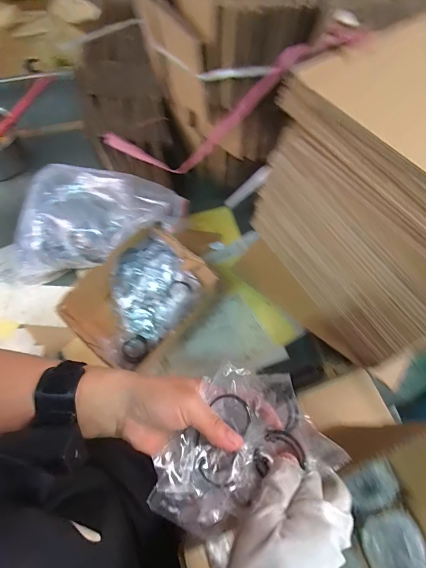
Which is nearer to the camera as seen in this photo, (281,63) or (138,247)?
(281,63)

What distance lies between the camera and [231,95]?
0.410 m

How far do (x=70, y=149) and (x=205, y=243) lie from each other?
37.0 cm

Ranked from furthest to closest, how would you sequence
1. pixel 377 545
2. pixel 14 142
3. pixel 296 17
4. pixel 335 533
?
1. pixel 14 142
2. pixel 377 545
3. pixel 296 17
4. pixel 335 533

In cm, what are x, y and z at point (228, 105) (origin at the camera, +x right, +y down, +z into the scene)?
(2.0, -23.5, 42.7)

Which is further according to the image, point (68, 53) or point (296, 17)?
point (68, 53)

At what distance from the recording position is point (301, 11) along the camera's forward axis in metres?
0.337

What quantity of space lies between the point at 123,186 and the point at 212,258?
21.0 centimetres

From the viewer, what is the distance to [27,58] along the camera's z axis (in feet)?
3.619

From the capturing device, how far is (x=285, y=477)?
10.02 inches

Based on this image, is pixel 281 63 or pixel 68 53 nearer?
pixel 281 63

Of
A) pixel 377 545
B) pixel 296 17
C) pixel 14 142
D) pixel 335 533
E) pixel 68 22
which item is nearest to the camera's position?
pixel 335 533

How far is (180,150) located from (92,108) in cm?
20.3

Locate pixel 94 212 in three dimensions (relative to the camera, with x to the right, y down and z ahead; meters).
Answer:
(-0.200, -0.121, 0.546)

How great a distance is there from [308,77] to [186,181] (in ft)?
1.284

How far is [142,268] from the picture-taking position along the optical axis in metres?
0.548

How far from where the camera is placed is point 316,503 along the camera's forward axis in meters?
0.245

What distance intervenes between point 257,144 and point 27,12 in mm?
1074

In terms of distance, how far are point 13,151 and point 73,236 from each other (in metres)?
0.321

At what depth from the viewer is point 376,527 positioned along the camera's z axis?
1.659ft

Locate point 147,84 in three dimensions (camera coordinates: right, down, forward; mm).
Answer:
(-134, -409, 665)

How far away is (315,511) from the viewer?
24.0 cm

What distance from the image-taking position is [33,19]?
1058 millimetres
